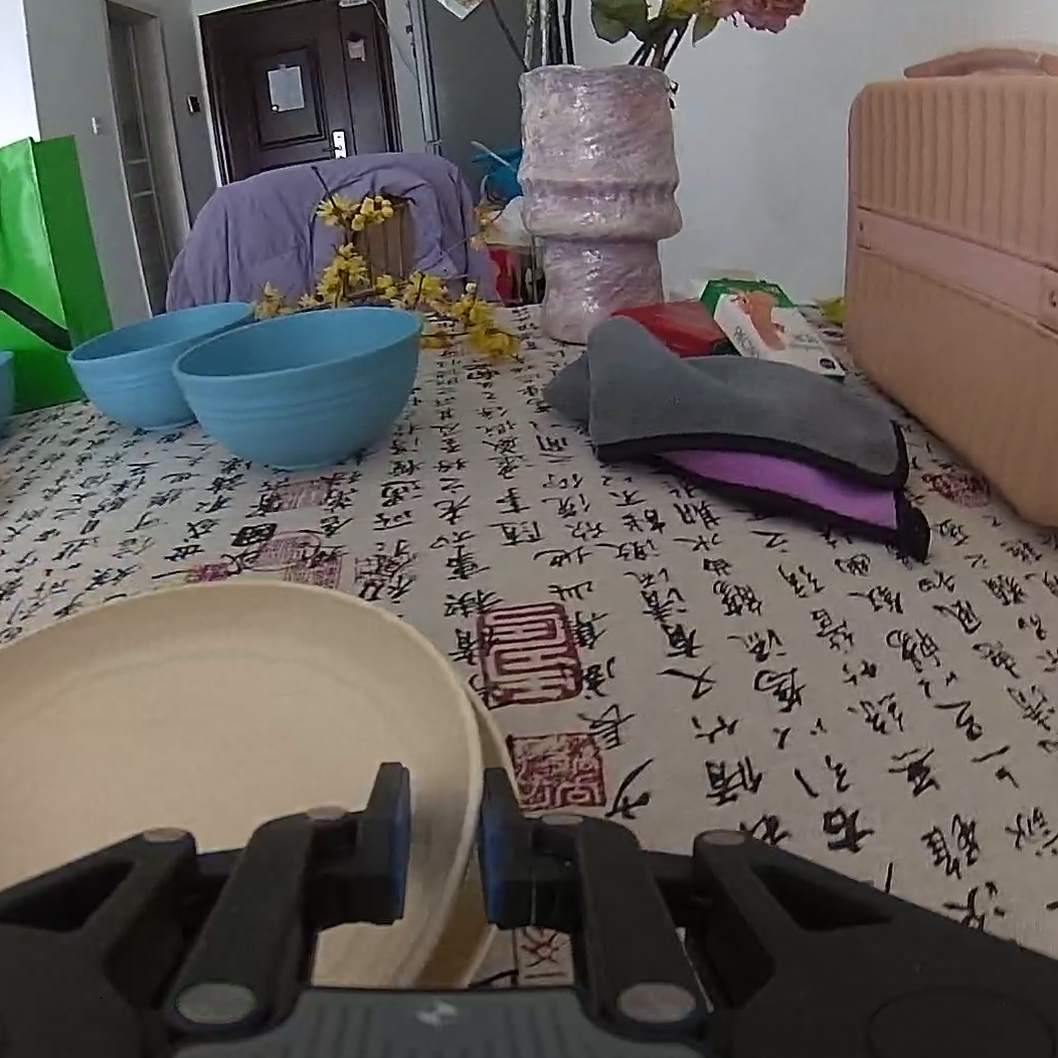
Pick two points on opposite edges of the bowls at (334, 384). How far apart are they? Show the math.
Physical size ≈ 12.4 cm
Opposite edges: (193, 412), (416, 369)
Size in the image = √((416 − 193)² + (412 − 369)²) = 227 px
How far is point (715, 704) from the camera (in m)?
0.235
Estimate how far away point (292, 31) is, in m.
3.563
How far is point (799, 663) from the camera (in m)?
0.246
